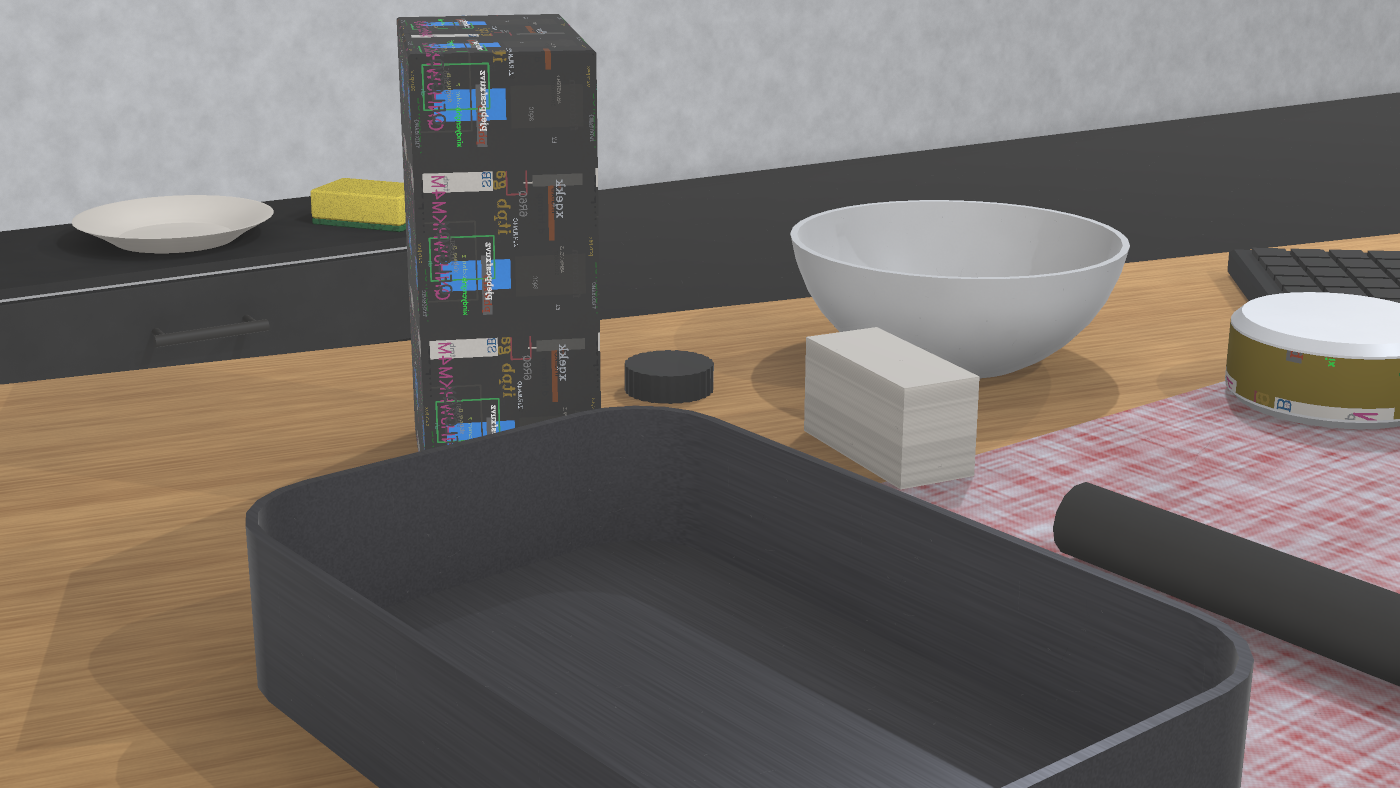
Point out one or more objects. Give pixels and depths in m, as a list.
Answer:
- block [891,406]: 0.680 m
- bowl [961,245]: 0.887 m

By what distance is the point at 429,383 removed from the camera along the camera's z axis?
635 millimetres

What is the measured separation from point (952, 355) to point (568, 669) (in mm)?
297

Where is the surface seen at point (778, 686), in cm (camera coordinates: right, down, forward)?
(2.2, 8.2, 52.9)

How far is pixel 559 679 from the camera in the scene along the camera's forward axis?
53.3 centimetres

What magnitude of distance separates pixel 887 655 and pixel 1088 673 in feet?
0.228

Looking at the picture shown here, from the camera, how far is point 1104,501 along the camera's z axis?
0.605 m

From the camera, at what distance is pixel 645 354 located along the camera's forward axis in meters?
0.800

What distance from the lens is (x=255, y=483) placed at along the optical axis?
0.687m

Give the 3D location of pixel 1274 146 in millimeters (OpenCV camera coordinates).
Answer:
(1537, -662, 5076)

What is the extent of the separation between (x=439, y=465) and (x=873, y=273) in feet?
0.823

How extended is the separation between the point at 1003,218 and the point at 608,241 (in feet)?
10.407

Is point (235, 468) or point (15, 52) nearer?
point (235, 468)

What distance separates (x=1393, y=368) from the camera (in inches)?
28.97

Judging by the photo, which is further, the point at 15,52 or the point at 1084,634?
the point at 15,52

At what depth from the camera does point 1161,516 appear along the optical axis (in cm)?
59.1

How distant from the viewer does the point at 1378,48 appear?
229.74 inches

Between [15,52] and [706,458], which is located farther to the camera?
[15,52]
